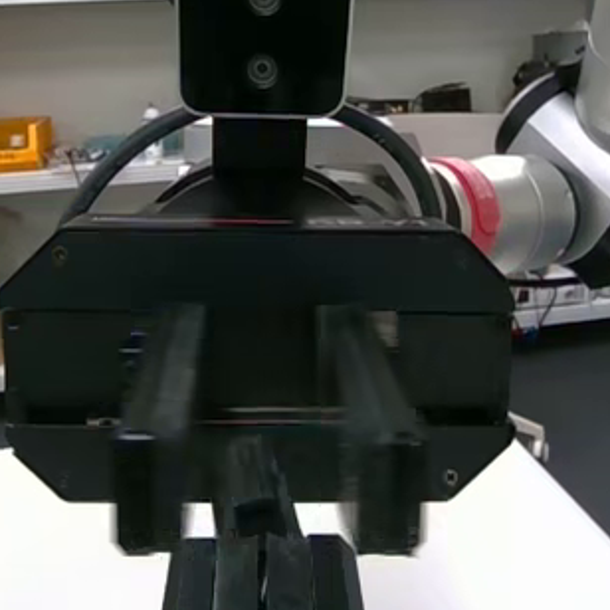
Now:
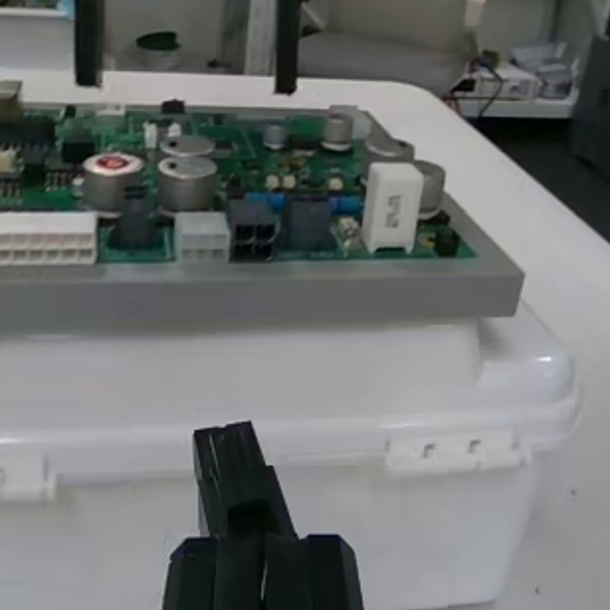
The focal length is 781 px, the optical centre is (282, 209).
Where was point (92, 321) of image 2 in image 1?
out of view
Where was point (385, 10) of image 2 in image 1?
hidden
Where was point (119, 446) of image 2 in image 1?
out of view
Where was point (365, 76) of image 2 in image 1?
hidden
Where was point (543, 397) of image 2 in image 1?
out of view
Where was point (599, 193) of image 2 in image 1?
out of view
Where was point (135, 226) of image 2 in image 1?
out of view
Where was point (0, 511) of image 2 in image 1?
out of view
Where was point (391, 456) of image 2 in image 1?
out of view
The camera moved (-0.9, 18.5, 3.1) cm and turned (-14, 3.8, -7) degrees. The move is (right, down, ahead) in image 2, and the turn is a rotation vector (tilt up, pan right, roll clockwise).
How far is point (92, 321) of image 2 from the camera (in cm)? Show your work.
In image 1: out of view, so can't triangulate
Depth by eye: about 20.4 cm
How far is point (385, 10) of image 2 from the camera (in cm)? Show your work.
In image 1: hidden, so can't triangulate
Depth by eye: about 238.6 cm
